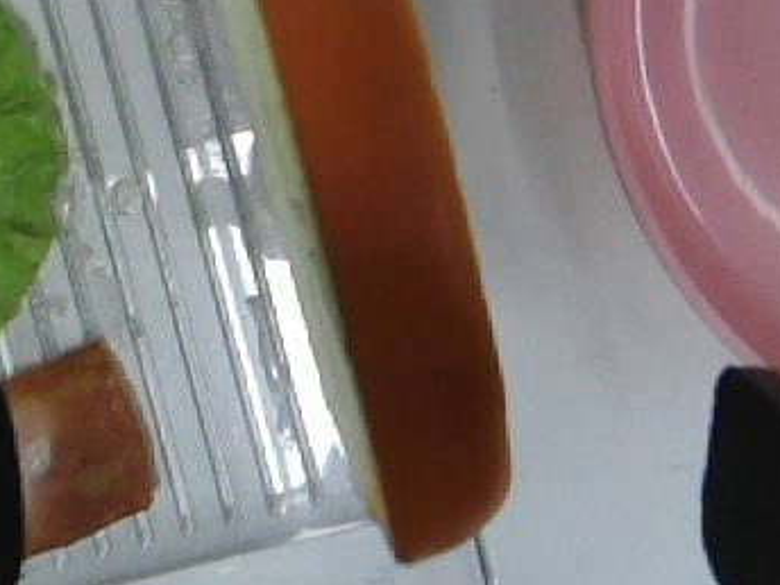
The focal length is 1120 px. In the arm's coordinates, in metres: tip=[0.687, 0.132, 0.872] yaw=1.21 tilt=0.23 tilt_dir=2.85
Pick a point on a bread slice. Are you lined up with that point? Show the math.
Bread slice: pixel (368, 282)
Spot straight below the gripper: (353, 420)
Gap right in the image: about 0.001 m
Gap up in the image: about 0.017 m
Image right, in the arm's axes = (cos(yaw), sin(yaw)) = (cos(1.21), sin(1.21)) = (0.353, 0.936)
Image up, in the arm's axes = (-sin(yaw), cos(yaw)) = (-0.936, 0.353)
Move = gap right * image right + gap up * image up = 0.001 * (0.353, 0.936) + 0.017 * (-0.936, 0.353) = (-0.016, 0.007) m
Goal = tip + move = (0.687, 0.132) + (-0.016, 0.007) = (0.671, 0.139) m
Distance to move = sqrt((-0.016)^2 + 0.007^2) = 0.017 m
Lined up (within 0.02 m)? 0.017 < 0.02, so yes
